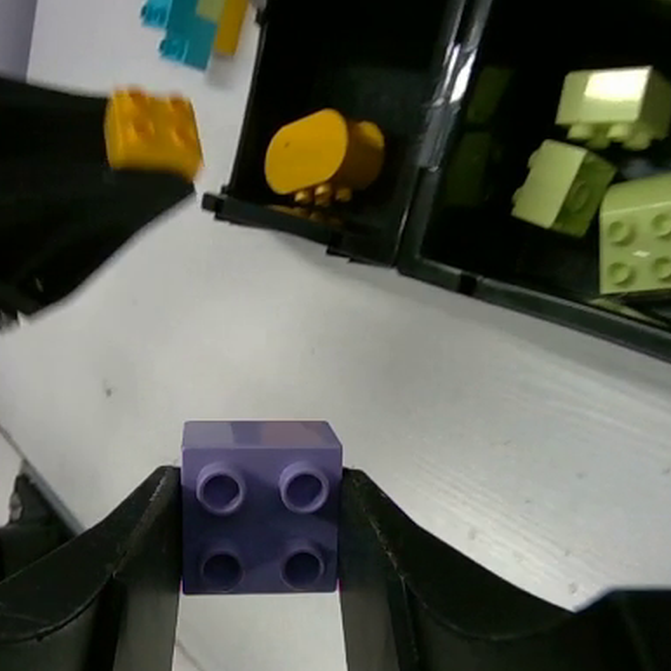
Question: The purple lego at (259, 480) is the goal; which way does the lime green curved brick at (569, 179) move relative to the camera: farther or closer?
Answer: closer

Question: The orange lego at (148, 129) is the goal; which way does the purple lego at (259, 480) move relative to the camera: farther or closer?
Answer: farther

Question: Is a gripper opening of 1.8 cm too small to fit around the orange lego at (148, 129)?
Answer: yes

